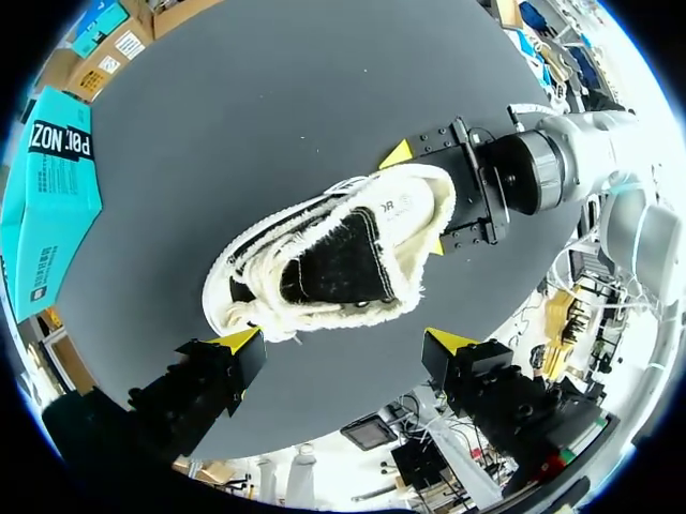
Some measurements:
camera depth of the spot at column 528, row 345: 143.8cm
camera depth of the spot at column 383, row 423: 78.7cm
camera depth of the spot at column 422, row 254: 17.6cm
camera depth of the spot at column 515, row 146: 12.4cm
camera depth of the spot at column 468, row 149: 18.0cm
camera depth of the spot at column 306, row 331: 24.0cm
